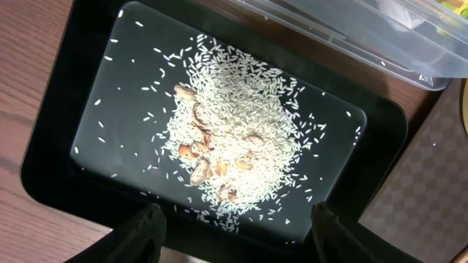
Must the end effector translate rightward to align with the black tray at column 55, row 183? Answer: No.
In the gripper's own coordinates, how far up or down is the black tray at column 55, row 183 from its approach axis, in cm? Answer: Down by 5.7 centimeters.
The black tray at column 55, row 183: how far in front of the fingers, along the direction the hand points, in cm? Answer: 9.1 centimeters.
